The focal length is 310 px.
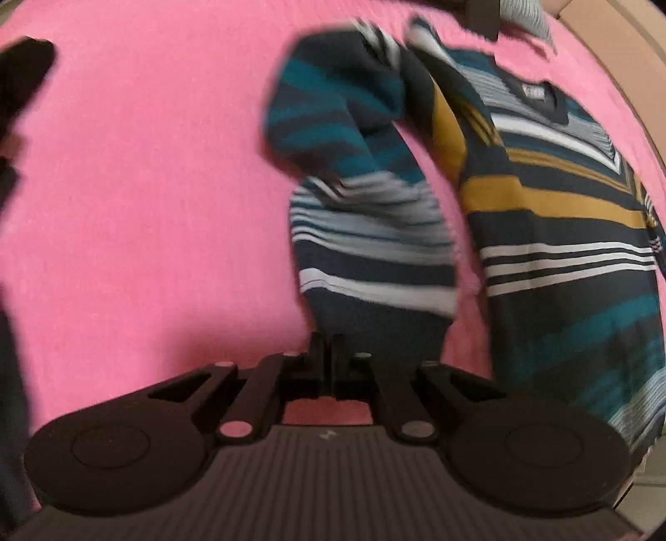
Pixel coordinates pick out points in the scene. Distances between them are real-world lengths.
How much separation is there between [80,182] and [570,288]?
40.1cm

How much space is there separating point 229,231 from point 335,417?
0.418ft

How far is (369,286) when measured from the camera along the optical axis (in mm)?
171

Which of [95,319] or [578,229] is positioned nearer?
[95,319]

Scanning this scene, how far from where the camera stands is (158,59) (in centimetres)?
20.0

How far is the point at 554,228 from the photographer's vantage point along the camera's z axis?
22.4cm

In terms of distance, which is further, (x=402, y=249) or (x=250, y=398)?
(x=402, y=249)

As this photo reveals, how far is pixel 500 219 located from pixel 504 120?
0.400 ft

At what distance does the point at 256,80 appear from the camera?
21.2 cm

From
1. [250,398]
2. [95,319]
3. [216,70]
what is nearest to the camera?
[250,398]

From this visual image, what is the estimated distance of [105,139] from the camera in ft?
0.574

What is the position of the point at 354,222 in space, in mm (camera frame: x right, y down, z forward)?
(12, -32, 179)

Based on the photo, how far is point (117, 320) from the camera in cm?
15.4

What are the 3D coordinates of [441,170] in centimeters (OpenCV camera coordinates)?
(8.4, -8.4, 22.3)

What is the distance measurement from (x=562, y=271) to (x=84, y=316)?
35.8cm

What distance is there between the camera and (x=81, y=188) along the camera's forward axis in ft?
0.539

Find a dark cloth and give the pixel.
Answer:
(25, 71)

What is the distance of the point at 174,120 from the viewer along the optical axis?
0.190 meters
